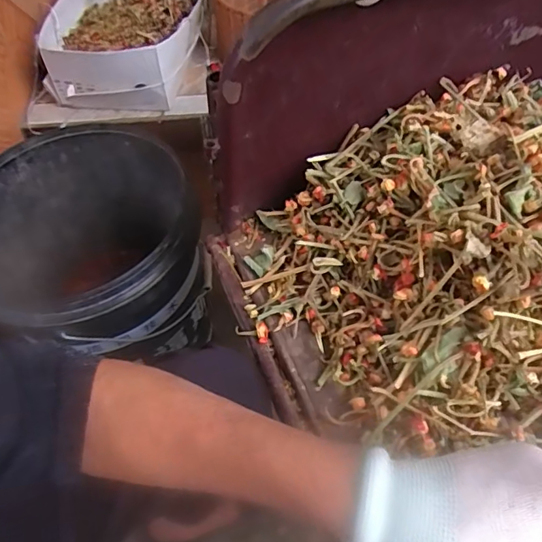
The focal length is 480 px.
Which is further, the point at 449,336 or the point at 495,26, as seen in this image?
the point at 495,26

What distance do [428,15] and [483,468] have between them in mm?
325

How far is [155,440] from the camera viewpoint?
0.914 feet

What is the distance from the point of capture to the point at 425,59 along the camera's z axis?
41.1 cm

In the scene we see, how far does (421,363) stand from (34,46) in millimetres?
780

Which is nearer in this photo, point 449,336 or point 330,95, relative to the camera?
point 449,336

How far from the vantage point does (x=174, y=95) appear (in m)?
0.787

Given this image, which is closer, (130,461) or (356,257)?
(130,461)

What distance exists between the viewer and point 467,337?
352 millimetres

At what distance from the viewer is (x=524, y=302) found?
0.322 m

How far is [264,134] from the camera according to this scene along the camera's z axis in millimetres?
402

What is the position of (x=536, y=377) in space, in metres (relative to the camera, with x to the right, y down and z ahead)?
(0.177, 0.071, 0.332)

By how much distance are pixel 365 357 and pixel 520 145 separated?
0.649ft

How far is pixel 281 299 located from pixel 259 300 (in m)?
0.023

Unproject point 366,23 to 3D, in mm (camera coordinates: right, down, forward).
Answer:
(71, -184, 359)

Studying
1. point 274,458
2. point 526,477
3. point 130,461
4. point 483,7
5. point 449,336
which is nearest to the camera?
point 526,477

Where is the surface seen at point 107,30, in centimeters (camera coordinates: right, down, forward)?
(-26.3, -38.7, 75.6)

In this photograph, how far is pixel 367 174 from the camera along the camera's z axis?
1.371 feet

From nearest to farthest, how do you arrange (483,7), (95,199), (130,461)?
(130,461)
(483,7)
(95,199)

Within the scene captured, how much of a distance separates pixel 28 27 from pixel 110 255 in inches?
15.34

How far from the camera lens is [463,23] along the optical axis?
39.4cm

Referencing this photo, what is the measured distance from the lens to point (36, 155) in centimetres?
64.6

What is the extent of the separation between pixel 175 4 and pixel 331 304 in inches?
26.72
